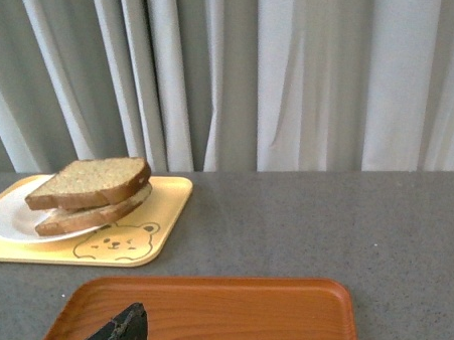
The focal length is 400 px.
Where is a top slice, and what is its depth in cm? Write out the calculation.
Pixel: (91, 183)
Edges: (38, 187), (148, 180)
Size in pixels = sqrt((148 - 38)^2 + (187 - 180)^2) = 110 px
Physical size: about 14.7 cm
Distance = focal length * physical size / size in pixels = 400 * 14.7 / 110 = 53.5 cm
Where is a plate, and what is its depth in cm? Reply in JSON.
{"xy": [12, 221], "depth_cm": 56.8}
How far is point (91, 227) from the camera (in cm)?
51.7
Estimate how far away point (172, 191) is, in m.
0.658
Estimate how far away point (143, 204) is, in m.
0.624
